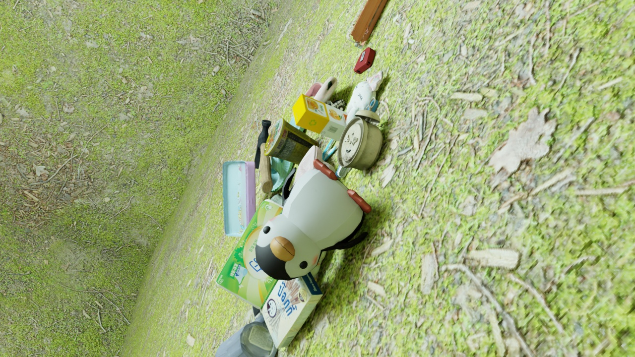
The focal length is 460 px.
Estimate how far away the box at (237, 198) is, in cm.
125.0
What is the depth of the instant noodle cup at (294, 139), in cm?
109.4
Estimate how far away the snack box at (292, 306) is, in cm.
78.6
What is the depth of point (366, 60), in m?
1.017
